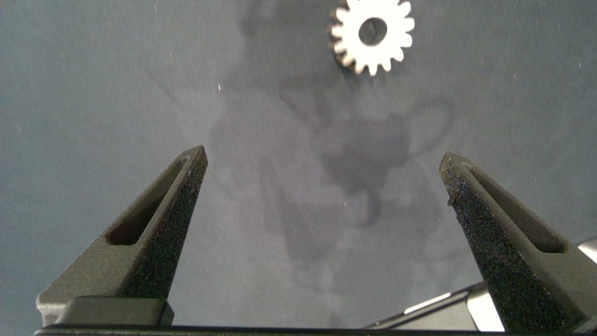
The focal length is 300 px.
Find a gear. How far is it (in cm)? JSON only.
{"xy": [369, 55], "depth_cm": 15.8}
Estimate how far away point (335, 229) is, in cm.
23.8
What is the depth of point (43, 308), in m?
0.06
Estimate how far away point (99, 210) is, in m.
0.22
